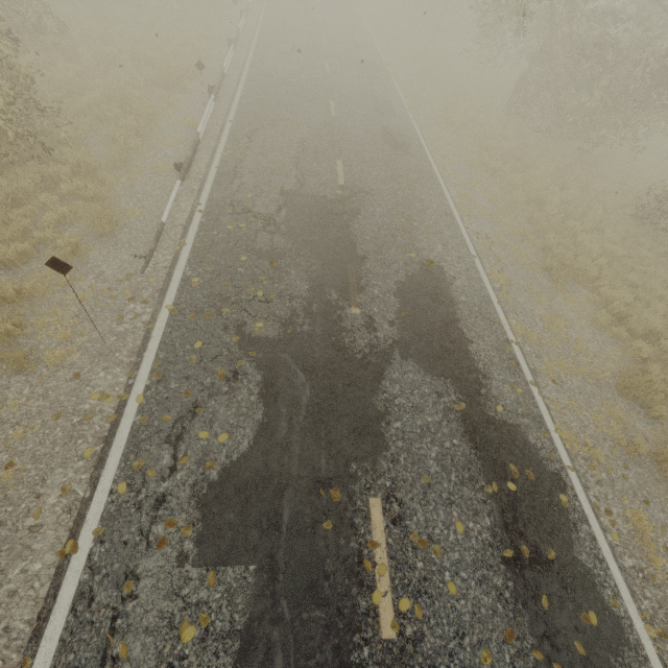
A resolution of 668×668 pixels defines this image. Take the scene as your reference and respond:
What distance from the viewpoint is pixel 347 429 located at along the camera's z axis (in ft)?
17.5

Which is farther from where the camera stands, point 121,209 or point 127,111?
point 127,111

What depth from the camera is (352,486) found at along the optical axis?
4.84 metres

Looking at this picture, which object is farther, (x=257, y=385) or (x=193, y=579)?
(x=257, y=385)

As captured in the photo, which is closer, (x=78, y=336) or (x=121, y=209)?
(x=78, y=336)

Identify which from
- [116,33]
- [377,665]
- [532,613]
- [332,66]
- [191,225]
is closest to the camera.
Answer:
[377,665]

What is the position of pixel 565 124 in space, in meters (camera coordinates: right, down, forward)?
(10.98, -9.94, 15.86)

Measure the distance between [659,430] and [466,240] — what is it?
6.13 m

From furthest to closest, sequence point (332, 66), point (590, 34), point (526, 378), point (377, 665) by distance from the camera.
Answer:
1. point (332, 66)
2. point (590, 34)
3. point (526, 378)
4. point (377, 665)

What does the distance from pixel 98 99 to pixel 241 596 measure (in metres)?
13.6

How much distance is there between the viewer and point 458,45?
83.6 ft

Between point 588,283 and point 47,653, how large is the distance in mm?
13080

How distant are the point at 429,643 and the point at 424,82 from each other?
2265cm

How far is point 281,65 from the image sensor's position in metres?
15.4

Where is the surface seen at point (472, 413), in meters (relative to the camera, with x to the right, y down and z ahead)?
(2.49, 1.44, 6.01)

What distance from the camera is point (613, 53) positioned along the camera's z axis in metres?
13.3

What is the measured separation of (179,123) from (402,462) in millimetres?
12020

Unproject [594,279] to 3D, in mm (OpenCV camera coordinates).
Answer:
(7754, -1632, 9945)

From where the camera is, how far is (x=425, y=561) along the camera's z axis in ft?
14.6

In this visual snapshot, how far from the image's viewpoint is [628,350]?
8000 mm

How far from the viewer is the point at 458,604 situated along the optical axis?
167 inches

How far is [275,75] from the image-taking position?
14438 millimetres

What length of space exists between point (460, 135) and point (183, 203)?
12.6 m
